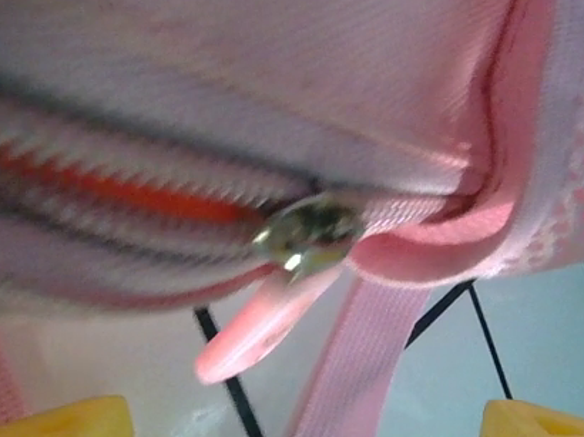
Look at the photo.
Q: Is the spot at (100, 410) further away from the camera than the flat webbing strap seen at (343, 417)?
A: No
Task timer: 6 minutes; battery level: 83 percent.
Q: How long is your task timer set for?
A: My task timer is set for 6 minutes.
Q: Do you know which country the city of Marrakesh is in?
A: Marrakesh is in Morocco.
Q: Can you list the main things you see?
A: Pink bag, zipper, strap, tiled floor
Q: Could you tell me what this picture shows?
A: It shows a close-up of a pink fabric bag with a partly open zipper and a pink pull tab, above a pale tiled floor with dark lines.
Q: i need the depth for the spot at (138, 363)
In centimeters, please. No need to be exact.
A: The depth is 11 centimeters.
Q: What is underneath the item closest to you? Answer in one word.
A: Floor
